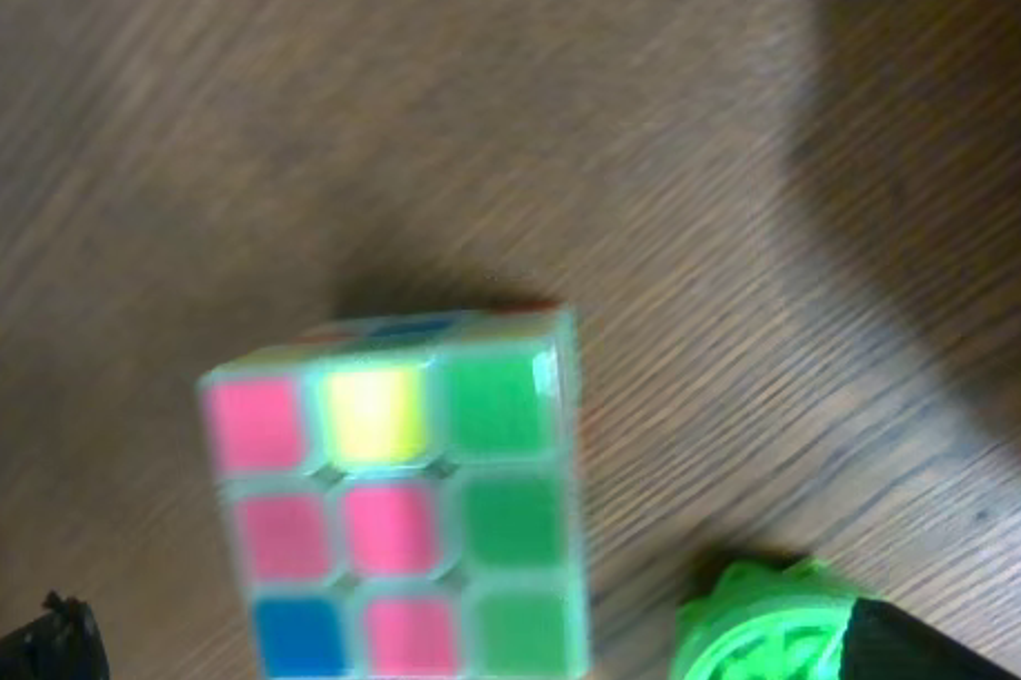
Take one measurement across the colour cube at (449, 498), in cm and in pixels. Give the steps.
Real size ~ 5.8 cm
Opposite edges: (225, 506), (575, 494)
Size in pixels = sqrt((575 - 225)**2 + (506 - 494)**2) = 350 px
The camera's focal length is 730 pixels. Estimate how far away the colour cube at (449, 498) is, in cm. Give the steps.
Depth = focal length * real size / size in pixels = 730 * 5.8 / 350 = 12.1 cm
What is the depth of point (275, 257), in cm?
17.0
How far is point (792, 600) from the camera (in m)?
0.14
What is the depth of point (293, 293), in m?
0.17
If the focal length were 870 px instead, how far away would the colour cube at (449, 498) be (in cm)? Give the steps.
Depth = focal length * real size / size in pixels = 870 * 5.8 / 350 = 14.4 cm
